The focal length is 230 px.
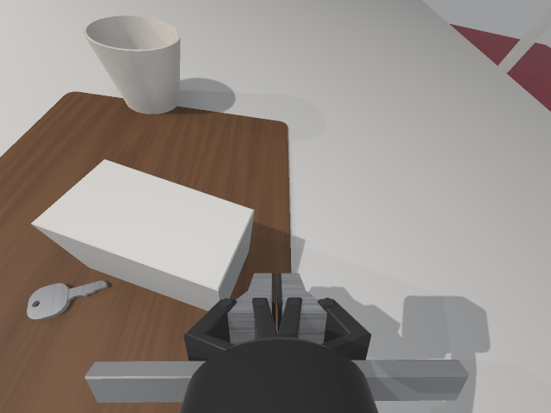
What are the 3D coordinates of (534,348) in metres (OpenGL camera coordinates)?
(0.213, -0.116, -0.192)

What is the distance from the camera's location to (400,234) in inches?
9.41

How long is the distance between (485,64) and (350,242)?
0.73m

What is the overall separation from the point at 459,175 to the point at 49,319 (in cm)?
43.9

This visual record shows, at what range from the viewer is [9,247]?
0.17 m

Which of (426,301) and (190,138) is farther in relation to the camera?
(190,138)

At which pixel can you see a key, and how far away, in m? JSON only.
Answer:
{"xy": [58, 298], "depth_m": 0.156}

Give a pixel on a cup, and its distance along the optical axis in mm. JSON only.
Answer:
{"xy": [139, 69], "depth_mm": 234}

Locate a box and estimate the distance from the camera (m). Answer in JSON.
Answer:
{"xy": [152, 233], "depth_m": 0.129}

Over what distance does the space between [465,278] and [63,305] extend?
0.33 metres

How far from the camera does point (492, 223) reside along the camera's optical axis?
0.27 metres

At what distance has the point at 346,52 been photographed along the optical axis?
0.50m

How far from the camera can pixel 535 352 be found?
19.0cm

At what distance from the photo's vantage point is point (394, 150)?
32.3 centimetres

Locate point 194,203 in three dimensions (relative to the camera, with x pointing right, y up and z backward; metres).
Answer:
(-0.050, 0.002, -0.144)

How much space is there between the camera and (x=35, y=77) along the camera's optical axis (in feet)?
0.97

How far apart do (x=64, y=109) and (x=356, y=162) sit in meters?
0.35

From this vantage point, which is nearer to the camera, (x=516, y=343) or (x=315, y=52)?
(x=516, y=343)

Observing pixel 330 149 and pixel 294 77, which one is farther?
pixel 294 77

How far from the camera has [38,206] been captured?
19.5cm
